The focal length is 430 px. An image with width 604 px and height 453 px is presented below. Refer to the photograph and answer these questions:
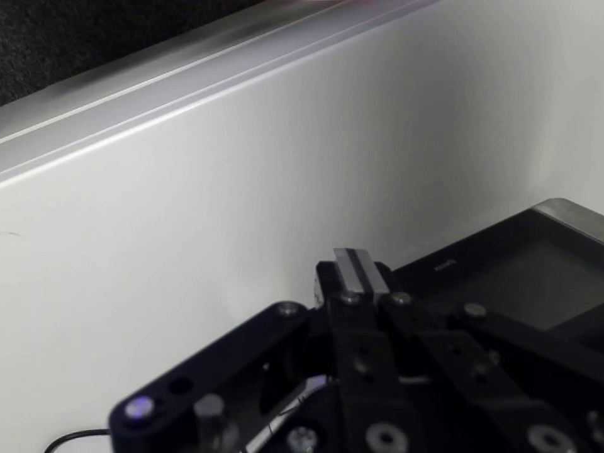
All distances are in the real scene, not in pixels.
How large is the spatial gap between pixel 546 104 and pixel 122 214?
479 mm

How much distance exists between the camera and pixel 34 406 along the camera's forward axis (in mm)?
456

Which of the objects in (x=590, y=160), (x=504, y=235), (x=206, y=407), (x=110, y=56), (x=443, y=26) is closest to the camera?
(x=206, y=407)

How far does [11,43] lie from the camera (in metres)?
1.012

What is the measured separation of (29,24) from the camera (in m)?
1.010

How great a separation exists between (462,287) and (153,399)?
453 mm

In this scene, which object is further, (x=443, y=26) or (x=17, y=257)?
(x=443, y=26)

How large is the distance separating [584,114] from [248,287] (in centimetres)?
44.7

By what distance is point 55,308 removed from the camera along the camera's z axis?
414mm

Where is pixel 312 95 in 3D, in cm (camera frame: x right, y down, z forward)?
(0.9, -12.4, 41.2)

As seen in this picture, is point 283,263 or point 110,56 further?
point 110,56

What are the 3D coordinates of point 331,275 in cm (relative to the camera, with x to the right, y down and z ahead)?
(1.0, 1.7, 14.7)

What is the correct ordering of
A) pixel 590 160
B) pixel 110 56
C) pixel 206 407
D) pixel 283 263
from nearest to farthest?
pixel 206 407 → pixel 283 263 → pixel 590 160 → pixel 110 56

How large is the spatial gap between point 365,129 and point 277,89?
0.344 feet

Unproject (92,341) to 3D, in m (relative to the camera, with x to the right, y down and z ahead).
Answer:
(-0.225, 0.124, 0.446)

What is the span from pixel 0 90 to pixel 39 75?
0.106 m

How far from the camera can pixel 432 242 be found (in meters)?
0.551

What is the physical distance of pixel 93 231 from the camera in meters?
0.393

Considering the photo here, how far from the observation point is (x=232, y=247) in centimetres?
45.5

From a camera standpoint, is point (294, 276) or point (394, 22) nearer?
point (394, 22)

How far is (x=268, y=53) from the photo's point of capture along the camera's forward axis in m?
0.469

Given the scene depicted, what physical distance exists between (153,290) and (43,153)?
0.566ft

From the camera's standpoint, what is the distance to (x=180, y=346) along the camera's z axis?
490 mm
